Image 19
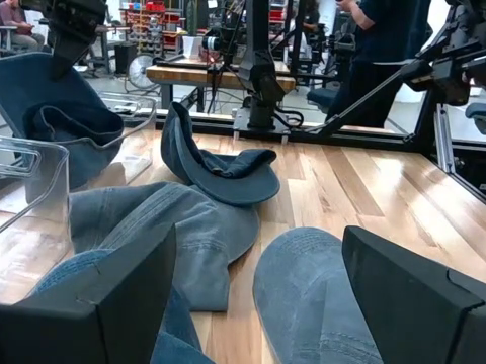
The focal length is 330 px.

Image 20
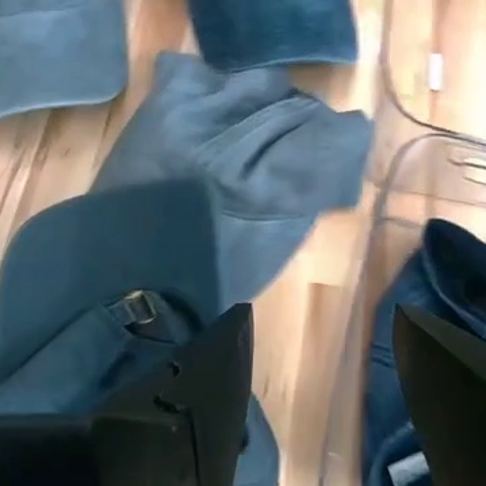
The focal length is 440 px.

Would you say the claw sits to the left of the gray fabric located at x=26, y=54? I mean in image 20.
No
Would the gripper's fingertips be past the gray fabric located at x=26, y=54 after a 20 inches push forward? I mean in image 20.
Yes
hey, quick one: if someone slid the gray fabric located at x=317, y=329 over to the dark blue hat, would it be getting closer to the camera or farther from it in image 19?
farther
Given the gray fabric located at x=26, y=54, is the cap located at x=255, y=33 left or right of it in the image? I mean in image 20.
right
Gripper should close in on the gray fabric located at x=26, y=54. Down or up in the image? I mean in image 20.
up
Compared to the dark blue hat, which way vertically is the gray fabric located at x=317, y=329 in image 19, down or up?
down
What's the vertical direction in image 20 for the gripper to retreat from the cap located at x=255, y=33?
down
